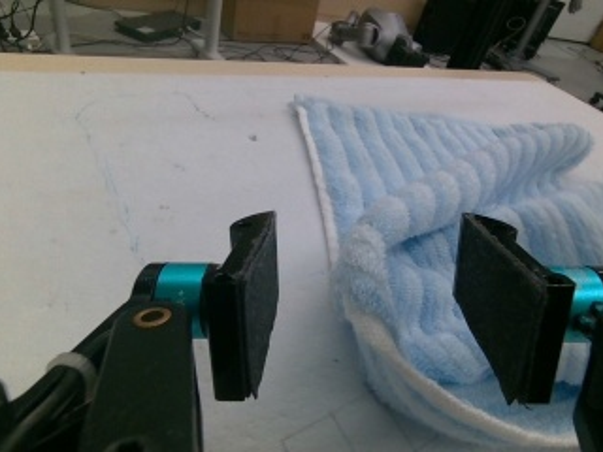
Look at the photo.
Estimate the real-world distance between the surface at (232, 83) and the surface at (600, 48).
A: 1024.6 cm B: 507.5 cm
B
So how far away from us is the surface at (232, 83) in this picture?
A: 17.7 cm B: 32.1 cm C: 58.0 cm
B
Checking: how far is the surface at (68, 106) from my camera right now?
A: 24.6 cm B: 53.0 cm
A
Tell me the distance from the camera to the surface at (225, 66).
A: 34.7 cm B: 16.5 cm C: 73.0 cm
A
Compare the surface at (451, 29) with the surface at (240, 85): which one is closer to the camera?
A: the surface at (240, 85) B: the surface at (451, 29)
A
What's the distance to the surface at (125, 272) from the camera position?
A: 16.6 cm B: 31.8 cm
A
